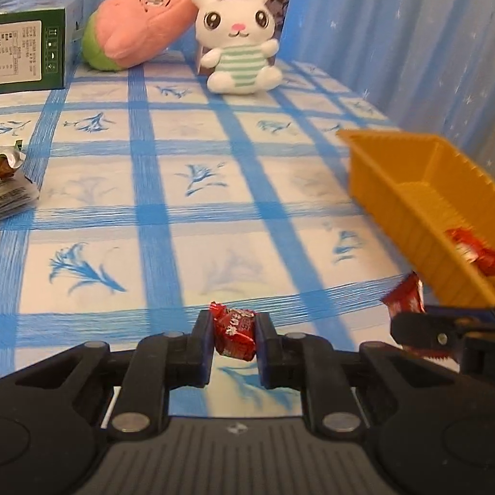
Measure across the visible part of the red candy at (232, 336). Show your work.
Real span ≈ 2.0 cm
Edge pixels: (232, 308), (233, 357)
Span in pixels = sqrt((233 - 232)^2 + (357 - 308)^2) = 49 px
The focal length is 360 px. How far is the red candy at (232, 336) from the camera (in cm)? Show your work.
Distance = focal length * real span / span in pixels = 360 * 2.0 / 49 = 14.7 cm
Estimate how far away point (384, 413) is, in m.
0.069
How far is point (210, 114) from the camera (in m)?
0.468
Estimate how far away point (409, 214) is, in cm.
29.8
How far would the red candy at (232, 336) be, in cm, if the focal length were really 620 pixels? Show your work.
Distance = focal length * real span / span in pixels = 620 * 2.0 / 49 = 25.3 cm
